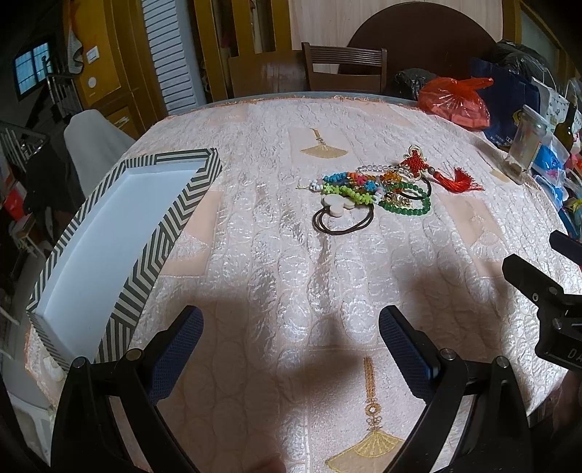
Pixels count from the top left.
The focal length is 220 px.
Could you work out the distance between the pink quilted cloth seen at [276, 277] and the surface at [333, 305] in cm? -> 5.5 centimeters.
The surface at [215, 71]: how much farther than the surface at [422, 146] in cm? -> 46.6 centimeters.
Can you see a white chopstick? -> No.
Find the depth of the surface at [156, 197]. In cm, please. -> 28.3 centimeters.
